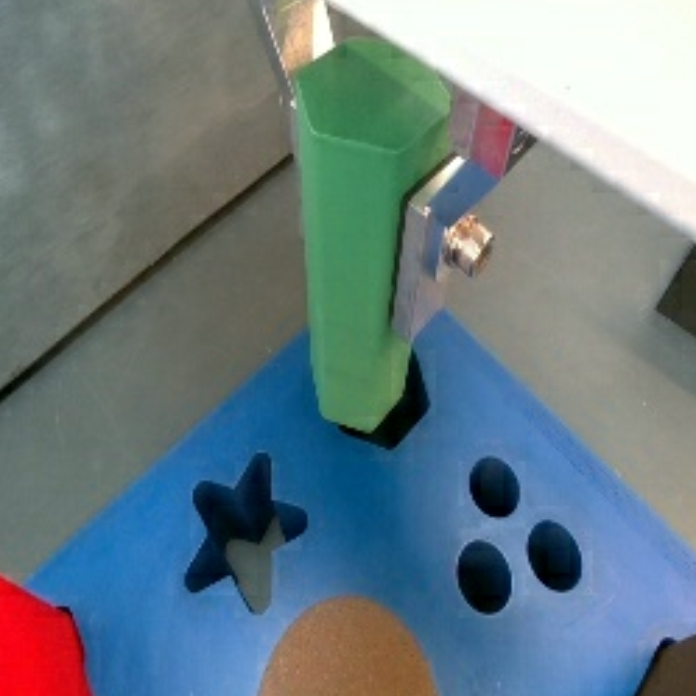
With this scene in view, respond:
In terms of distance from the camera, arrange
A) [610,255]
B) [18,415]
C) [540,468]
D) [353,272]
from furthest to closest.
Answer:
[610,255] → [18,415] → [540,468] → [353,272]

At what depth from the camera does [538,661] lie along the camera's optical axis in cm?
14.0

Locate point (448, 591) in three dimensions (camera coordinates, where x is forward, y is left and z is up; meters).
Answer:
(0.150, -0.035, -0.063)

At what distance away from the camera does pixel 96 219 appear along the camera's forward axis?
27.2cm

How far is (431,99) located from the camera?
4.70 inches

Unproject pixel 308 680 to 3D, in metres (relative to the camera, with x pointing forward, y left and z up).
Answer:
(0.094, 0.008, -0.054)

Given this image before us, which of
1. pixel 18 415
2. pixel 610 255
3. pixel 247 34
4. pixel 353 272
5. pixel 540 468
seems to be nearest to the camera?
pixel 353 272

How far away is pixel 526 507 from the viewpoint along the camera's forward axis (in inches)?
6.42

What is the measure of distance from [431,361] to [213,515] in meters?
0.108

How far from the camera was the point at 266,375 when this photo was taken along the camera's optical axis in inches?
7.64

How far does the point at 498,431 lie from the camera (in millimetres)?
178

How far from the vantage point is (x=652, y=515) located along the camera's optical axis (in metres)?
0.161

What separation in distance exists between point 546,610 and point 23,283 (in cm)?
29.5

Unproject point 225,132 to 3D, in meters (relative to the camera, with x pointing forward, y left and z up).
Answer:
(0.313, 0.089, 0.117)

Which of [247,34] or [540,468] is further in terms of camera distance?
[247,34]

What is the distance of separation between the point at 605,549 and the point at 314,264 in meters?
0.128

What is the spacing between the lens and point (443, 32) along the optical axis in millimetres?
77

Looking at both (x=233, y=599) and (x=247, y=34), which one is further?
(x=247, y=34)

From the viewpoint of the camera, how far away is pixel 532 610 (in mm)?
147

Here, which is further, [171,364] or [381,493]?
[171,364]

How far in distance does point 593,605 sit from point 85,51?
1.114ft

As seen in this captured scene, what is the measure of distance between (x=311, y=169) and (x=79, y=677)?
139 millimetres

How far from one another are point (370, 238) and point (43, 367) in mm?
231
